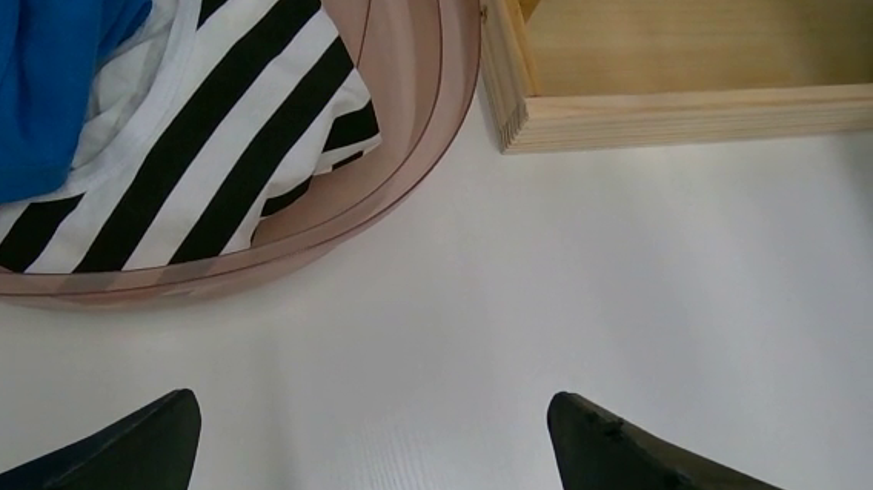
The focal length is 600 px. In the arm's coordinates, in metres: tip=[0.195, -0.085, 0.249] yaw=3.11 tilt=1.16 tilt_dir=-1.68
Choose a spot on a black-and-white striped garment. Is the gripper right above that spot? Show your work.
Black-and-white striped garment: pixel (255, 106)
Spot straight below the gripper: (312, 467)
Error right in the image ≈ -0.047 m
Error up in the image ≈ 0.188 m
Image right, in the arm's axes = (cos(yaw), sin(yaw)) = (cos(3.11), sin(3.11)) = (-1.000, 0.032)
Image up, in the arm's axes = (-sin(yaw), cos(yaw)) = (-0.032, -1.000)
Move = error right · image right + error up · image up = -0.047 · (-1.000, 0.032) + 0.188 · (-0.032, -1.000) = (0.041, -0.190) m
New position = tip + move = (0.195, -0.085) + (0.041, -0.190) = (0.236, -0.275) m
Distance to move = √(0.041² + (-0.190)²) = 0.194 m
Lined up (within 0.02 m)? 0.194 ≥ 0.02, so no
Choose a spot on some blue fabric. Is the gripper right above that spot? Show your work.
Blue fabric: pixel (0, 37)
Spot straight below the gripper: (312, 467)
Error right in the image ≈ -0.161 m
Error up in the image ≈ 0.180 m
Image right, in the arm's axes = (cos(yaw), sin(yaw)) = (cos(3.11), sin(3.11)) = (-1.000, 0.032)
Image up, in the arm's axes = (-sin(yaw), cos(yaw)) = (-0.032, -1.000)
Move = error right · image right + error up · image up = -0.161 · (-1.000, 0.032) + 0.180 · (-0.032, -1.000) = (0.155, -0.185) m
New position = tip + move = (0.195, -0.085) + (0.155, -0.185) = (0.350, -0.270) m
Distance to move = √(0.155² + (-0.185)²) = 0.241 m
Lined up (within 0.02 m)? 0.241 ≥ 0.02, so no
